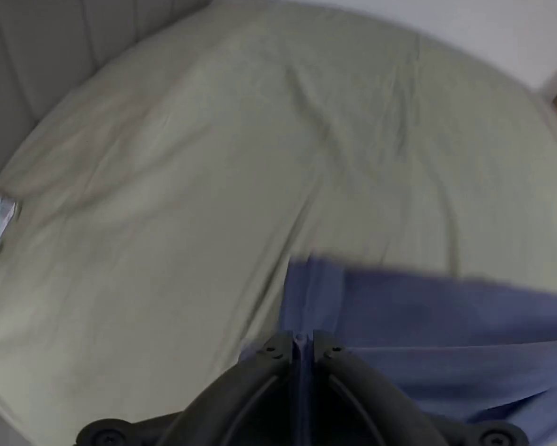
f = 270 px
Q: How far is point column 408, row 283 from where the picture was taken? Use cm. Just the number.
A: 19.3
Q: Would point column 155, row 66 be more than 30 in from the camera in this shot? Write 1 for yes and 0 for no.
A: 0
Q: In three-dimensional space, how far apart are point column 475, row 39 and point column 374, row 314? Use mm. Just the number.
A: 1125
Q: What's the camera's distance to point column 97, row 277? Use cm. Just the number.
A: 18.7
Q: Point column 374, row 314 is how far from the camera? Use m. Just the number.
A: 0.174
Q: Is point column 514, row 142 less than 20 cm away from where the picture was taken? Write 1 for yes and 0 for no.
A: 0
